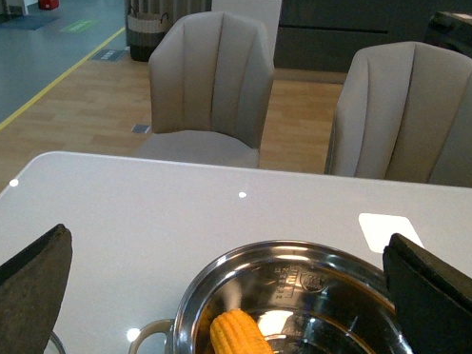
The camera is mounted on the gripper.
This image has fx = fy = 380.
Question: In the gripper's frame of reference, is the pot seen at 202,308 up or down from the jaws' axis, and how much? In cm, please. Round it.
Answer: 22 cm down

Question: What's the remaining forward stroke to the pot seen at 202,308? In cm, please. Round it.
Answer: 15 cm

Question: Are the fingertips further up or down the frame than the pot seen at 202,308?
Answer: up

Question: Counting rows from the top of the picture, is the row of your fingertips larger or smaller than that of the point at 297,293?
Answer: smaller

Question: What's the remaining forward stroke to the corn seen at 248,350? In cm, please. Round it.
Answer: 13 cm

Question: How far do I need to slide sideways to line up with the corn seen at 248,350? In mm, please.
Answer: 43 mm to the right

